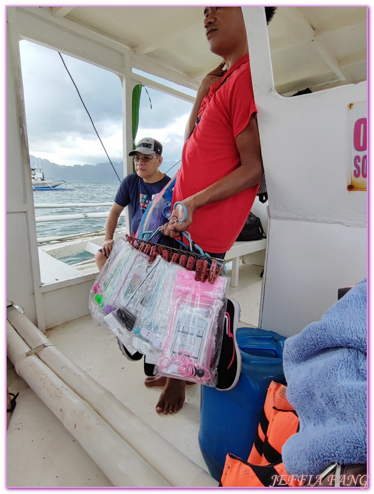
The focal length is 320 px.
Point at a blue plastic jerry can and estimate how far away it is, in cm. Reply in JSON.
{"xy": [241, 401], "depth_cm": 91.8}
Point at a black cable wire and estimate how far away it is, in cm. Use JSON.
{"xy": [88, 114], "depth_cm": 238.0}
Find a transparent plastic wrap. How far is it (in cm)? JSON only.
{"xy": [193, 328], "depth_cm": 89.2}
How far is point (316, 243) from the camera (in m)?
0.998
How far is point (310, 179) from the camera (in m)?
0.947
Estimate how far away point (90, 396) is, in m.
1.117
